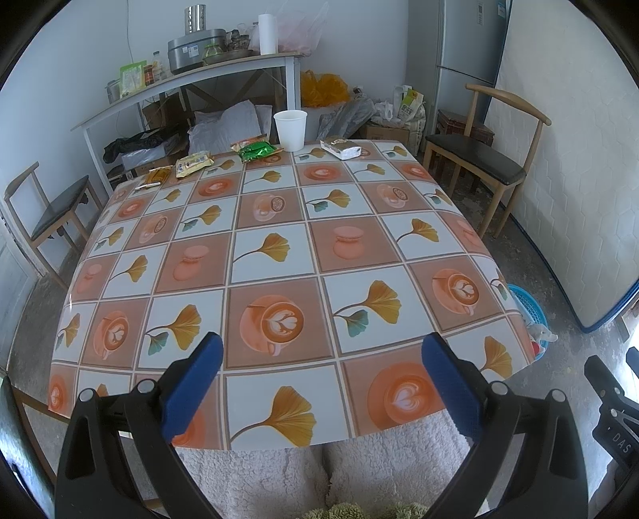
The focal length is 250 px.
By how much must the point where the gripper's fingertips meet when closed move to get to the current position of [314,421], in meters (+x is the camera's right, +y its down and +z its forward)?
(-0.004, 0.081, 0.030)

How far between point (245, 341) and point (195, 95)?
216.8 centimetres

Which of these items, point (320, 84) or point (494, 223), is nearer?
point (494, 223)

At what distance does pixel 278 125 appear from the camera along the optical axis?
0.452 meters

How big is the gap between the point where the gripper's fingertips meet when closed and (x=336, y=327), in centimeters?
9.1

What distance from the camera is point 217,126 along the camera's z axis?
1.156 meters

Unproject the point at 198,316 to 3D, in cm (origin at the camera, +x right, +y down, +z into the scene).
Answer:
(-12.3, 4.8, 22.5)

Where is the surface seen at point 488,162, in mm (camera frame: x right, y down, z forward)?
(633, -401, 703)

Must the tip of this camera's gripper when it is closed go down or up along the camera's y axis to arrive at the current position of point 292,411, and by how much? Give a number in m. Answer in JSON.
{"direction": "down", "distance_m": 0.075}

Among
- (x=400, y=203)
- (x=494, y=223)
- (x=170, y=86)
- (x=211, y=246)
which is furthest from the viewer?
(x=494, y=223)

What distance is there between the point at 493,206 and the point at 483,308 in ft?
2.319

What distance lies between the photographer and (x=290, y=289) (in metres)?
0.249

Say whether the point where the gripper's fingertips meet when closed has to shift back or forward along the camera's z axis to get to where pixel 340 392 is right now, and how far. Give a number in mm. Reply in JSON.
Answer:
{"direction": "forward", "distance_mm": 47}

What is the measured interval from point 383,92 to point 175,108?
5.692ft

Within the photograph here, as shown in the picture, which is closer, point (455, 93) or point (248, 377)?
point (248, 377)

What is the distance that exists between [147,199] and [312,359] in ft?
1.496

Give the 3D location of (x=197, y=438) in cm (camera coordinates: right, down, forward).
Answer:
(-9.7, 13.5, 14.4)

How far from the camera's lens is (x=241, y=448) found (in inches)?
5.63

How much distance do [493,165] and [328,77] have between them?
1344mm

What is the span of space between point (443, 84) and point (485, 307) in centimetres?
171.7

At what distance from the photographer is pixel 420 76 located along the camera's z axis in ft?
4.345

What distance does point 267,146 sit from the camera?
44.9 centimetres

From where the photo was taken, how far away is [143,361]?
184mm

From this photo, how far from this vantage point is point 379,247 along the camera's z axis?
0.950 ft

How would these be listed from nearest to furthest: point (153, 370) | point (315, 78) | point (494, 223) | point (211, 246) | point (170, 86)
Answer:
point (153, 370) → point (211, 246) → point (170, 86) → point (494, 223) → point (315, 78)

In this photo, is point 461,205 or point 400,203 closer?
point 400,203

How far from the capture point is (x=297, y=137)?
474mm
